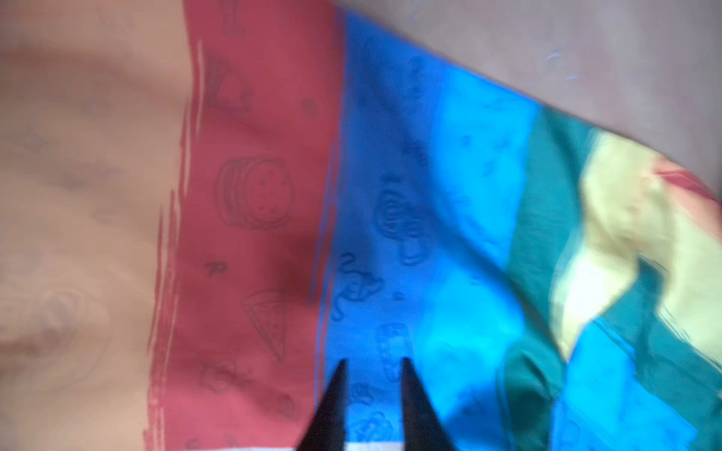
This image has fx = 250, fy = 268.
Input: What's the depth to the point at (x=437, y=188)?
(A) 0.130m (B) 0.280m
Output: A
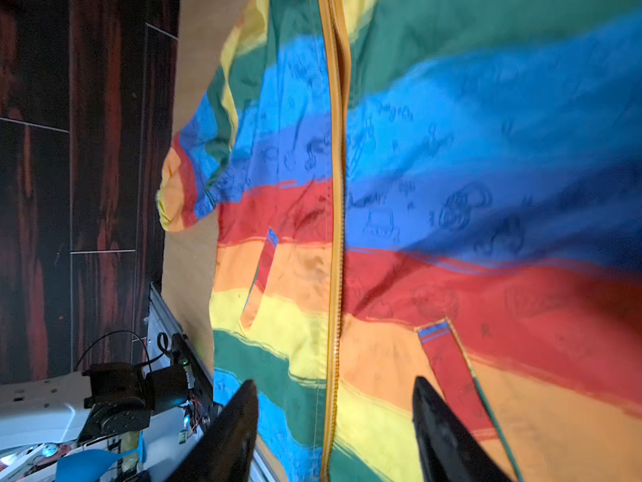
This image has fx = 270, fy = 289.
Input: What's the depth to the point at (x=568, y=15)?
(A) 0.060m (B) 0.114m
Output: B
